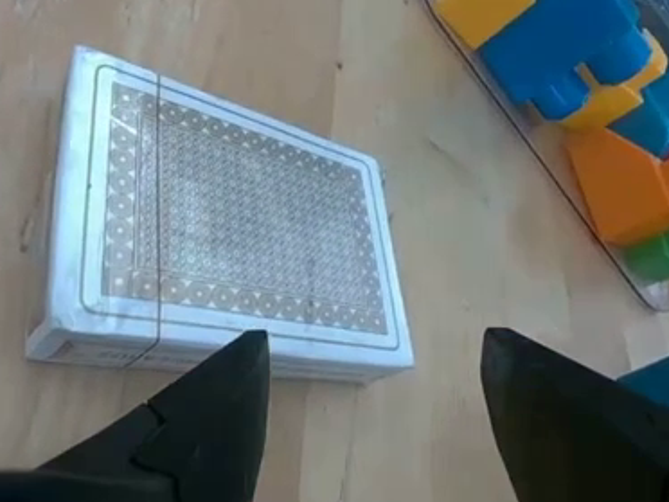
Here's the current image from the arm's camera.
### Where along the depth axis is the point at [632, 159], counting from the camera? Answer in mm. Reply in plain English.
Measured from the camera, the point at [632, 159] is 300 mm away.

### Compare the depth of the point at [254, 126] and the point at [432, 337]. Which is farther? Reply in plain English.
Looking at the point at [254, 126] and the point at [432, 337], the one further back is the point at [432, 337].

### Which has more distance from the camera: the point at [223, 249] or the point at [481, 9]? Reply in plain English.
Depth comparison of the point at [481, 9] and the point at [223, 249]: the farther is the point at [481, 9].

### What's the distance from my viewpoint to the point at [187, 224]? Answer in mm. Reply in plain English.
The camera is separated from the point at [187, 224] by 125 mm.

